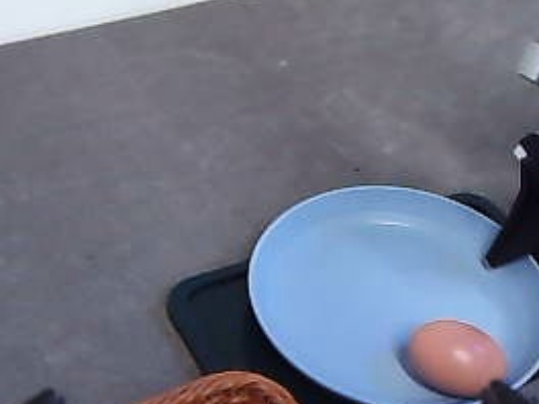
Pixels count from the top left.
The longest measurement of the egg is around 6.1 centimeters.
The egg has a depth from the camera of 55.6 centimeters.
Side to side, the width of the egg is about 4.2 centimeters.
